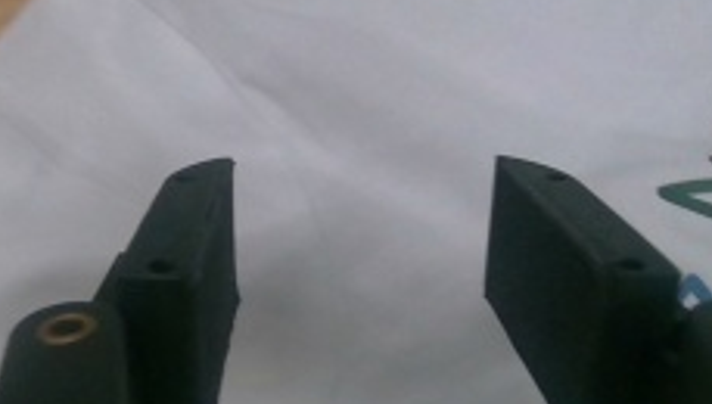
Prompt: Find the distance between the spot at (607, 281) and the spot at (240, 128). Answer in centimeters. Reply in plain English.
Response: The segment joining the spot at (607, 281) and the spot at (240, 128) has a length of 9.5 centimeters.

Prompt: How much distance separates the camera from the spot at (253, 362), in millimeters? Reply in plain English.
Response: Measured from the camera, the spot at (253, 362) is 132 millimeters away.

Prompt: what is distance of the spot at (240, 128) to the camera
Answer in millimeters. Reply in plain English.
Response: In camera coordinates, the spot at (240, 128) has a depth of 149 millimeters.

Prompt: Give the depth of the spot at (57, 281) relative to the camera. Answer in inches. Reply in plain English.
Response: The spot at (57, 281) appears at a camera distance of 5.4 inches.

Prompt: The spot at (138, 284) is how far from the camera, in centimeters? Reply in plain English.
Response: The camera sees the spot at (138, 284) at a depth of 7.0 centimeters.

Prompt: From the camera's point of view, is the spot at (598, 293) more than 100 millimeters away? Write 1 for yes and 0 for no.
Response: 0

